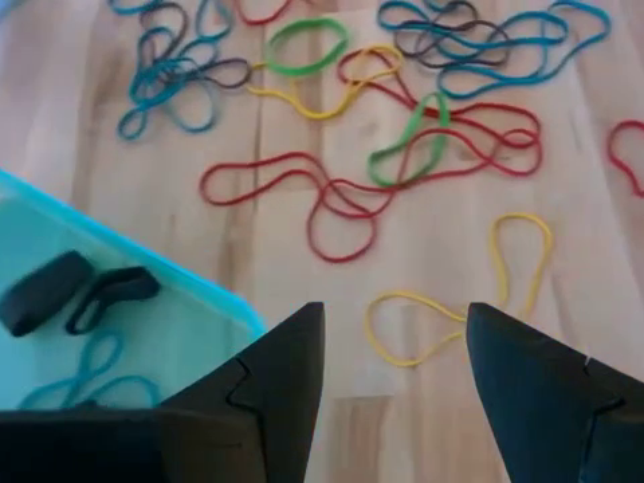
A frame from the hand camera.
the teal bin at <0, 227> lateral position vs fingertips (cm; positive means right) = -25.2
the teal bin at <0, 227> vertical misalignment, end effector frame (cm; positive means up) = -3.2
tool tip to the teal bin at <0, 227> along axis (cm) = 17.9
